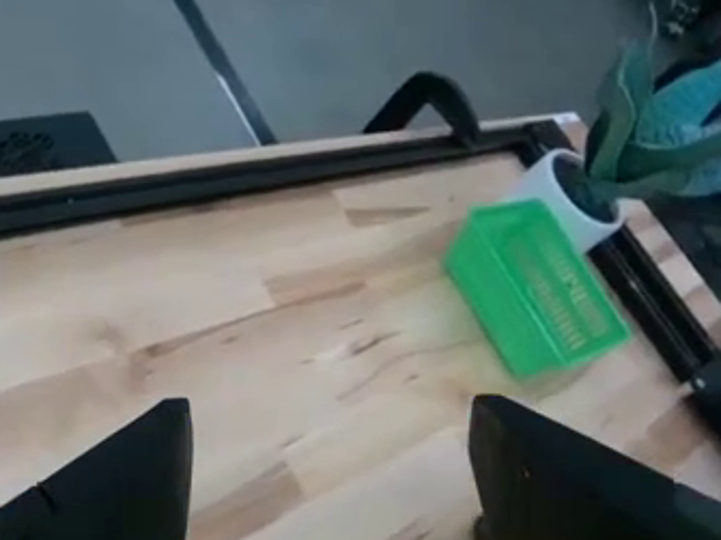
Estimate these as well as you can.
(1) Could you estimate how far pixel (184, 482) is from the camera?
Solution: 3.7 inches
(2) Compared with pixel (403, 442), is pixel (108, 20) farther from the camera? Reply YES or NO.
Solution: YES
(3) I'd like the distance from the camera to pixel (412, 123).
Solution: 30.2 inches
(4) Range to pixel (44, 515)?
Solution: 2.5 inches
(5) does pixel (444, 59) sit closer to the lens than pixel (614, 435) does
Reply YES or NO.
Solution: NO
